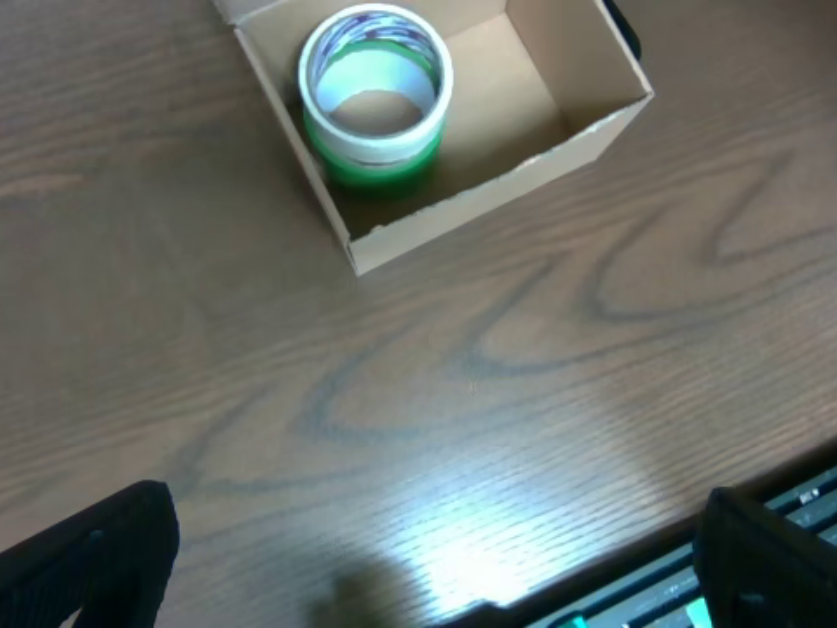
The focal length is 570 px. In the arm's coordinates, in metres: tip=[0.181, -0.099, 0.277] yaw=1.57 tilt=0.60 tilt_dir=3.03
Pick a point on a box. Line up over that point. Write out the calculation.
Box: pixel (551, 93)
Going straight down, the gripper lands at: (398, 424)
Offset right in the image: about 0.108 m
Offset up in the image: about 0.239 m
Image right, in the arm's axes = (cos(yaw), sin(yaw)) = (cos(1.57), sin(1.57)) = (0.001, 1.000)
Image up, in the arm's axes = (-sin(yaw), cos(yaw)) = (-1.000, 0.001)
Move = offset right * image right + offset up * image up = 0.108 * (0.001, 1.000) + 0.239 * (-1.000, 0.001) = (-0.239, 0.108) m
Goal = tip + move = (0.181, -0.099) + (-0.239, 0.108) = (-0.058, 0.009) m
Length of the move = sqrt((-0.239)^2 + 0.108^2) = 0.262 m
Lined up to begin with (within 0.02 m)? 0.262 >= 0.02, so no
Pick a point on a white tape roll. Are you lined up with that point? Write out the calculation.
White tape roll: pixel (377, 51)
Going straight down, the gripper lands at: (398, 424)
Offset right in the image: about -0.018 m
Offset up in the image: about 0.236 m
Image right, in the arm's axes = (cos(yaw), sin(yaw)) = (cos(1.57), sin(1.57)) = (0.001, 1.000)
Image up, in the arm's axes = (-sin(yaw), cos(yaw)) = (-1.000, 0.001)
Move = offset right * image right + offset up * image up = -0.018 * (0.001, 1.000) + 0.236 * (-1.000, 0.001) = (-0.236, -0.018) m
Goal = tip + move = (0.181, -0.099) + (-0.236, -0.018) = (-0.055, -0.117) m
Length of the move = sqrt((-0.236)^2 + (-0.018)^2) = 0.237 m
Lined up (within 0.02 m)? 0.237 >= 0.02, so no
